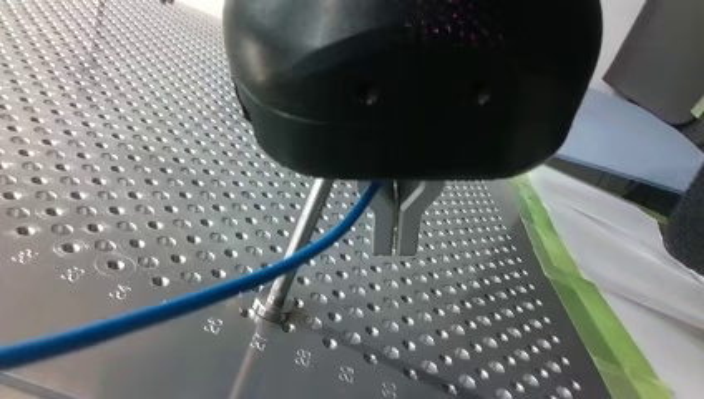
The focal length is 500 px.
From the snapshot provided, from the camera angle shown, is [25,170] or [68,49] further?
[68,49]

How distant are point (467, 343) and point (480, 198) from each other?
0.264 metres

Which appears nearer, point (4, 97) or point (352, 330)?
point (352, 330)

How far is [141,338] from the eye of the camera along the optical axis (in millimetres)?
191

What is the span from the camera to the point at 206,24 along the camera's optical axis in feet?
2.366

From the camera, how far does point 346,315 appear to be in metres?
0.253

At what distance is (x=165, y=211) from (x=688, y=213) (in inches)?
29.75

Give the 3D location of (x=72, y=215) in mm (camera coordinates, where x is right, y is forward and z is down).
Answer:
(-134, 237, 0)

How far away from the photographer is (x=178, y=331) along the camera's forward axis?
20.1cm

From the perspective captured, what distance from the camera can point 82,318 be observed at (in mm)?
188

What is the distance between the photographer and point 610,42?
137.9 cm

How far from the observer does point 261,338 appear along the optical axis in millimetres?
216

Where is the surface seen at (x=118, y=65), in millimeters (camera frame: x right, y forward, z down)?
(-206, 436, -129)

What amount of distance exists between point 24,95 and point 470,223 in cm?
34.2

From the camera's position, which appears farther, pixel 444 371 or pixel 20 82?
pixel 20 82

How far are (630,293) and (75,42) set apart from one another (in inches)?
21.11

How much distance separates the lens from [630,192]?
88.8 cm
